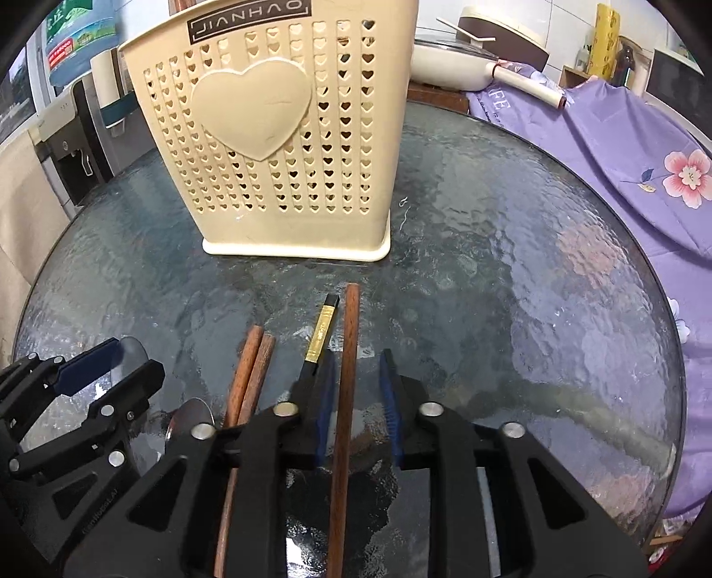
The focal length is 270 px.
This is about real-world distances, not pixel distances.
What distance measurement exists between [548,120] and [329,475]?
2.304 ft

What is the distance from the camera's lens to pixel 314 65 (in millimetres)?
78

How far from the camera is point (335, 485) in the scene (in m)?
0.10

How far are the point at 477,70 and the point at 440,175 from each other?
0.46 metres

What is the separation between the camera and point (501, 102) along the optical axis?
0.46 meters

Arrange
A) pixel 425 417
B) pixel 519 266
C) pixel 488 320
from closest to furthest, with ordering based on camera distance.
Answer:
1. pixel 425 417
2. pixel 488 320
3. pixel 519 266

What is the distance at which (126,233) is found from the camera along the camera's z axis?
0.652 feet

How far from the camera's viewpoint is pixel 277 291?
15.7 cm

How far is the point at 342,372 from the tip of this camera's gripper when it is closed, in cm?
0.9

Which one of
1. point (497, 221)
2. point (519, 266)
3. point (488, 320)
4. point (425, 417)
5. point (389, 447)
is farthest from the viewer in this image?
point (497, 221)

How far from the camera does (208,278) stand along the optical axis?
0.535 ft

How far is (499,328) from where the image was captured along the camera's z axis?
0.14 meters

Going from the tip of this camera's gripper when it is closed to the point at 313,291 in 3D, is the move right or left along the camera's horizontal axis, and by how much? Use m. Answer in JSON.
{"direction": "left", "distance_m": 0.025}

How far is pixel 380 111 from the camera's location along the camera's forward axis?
0.311 ft

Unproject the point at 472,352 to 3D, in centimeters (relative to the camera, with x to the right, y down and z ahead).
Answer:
(6.3, 3.5, 13.4)

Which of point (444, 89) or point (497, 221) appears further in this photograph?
point (444, 89)

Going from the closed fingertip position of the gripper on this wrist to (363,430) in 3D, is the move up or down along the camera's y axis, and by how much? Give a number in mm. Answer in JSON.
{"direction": "down", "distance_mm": 28}

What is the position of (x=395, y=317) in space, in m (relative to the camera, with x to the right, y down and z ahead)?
(0.022, 0.017, 0.148)

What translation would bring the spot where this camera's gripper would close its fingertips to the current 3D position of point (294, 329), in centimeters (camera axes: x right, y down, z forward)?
(-3.4, -1.4, 1.3)

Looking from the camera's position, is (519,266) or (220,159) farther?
(519,266)

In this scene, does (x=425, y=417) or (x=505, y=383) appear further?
(x=505, y=383)

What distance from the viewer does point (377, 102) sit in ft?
0.30

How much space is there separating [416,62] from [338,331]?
0.63 metres

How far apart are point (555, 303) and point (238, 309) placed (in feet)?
0.68

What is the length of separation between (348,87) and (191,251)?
160 mm

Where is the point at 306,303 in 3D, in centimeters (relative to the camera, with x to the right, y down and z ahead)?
(-2.8, 0.9, 15.3)

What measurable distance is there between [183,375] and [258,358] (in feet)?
0.16
